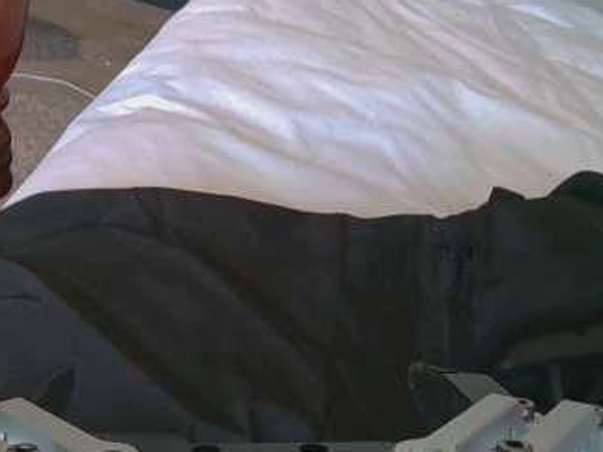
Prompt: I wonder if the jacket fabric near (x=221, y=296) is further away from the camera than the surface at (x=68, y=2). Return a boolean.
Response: False

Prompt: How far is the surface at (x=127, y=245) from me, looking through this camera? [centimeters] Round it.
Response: 36 centimeters.

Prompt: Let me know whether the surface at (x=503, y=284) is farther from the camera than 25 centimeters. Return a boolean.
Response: True

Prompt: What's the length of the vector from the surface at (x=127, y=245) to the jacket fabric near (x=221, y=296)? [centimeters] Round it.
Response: 6 centimeters.

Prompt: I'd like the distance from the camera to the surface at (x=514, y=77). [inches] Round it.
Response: 36 inches.

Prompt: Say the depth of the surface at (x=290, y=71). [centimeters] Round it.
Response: 69 centimeters.

